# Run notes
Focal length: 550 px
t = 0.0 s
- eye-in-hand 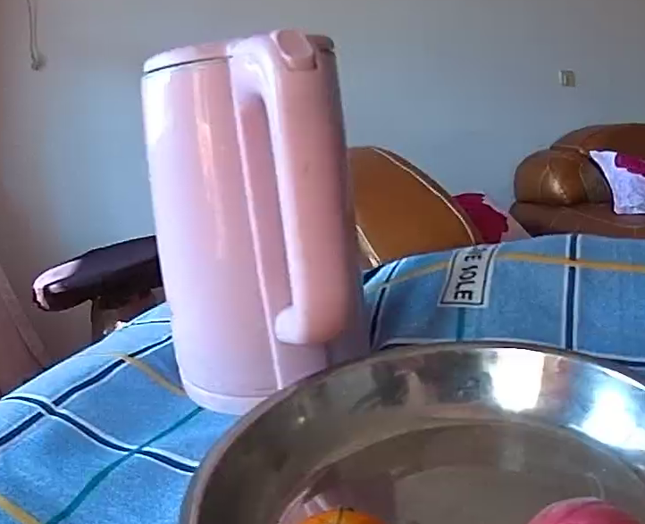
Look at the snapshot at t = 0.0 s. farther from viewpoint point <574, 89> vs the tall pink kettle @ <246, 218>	Point <574, 89>
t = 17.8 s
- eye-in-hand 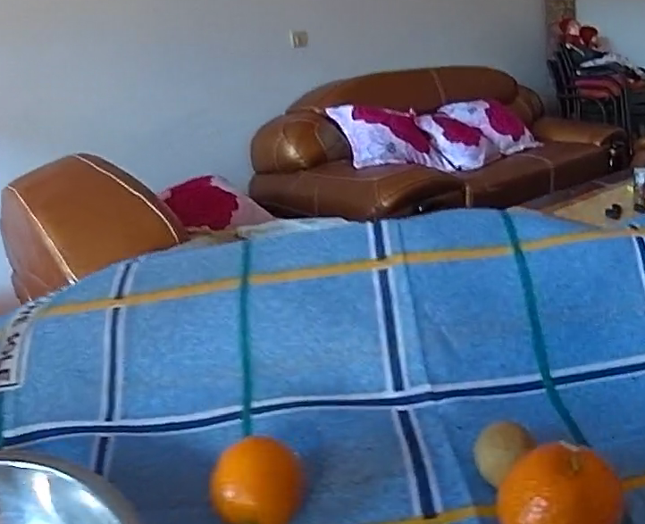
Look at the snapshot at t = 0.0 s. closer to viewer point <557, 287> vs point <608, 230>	Point <557, 287>
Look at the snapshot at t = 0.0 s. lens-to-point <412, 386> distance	11.7 inches
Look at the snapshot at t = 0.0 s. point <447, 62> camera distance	97.1 inches
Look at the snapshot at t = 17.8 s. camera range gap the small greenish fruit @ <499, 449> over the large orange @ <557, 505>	1.8 inches
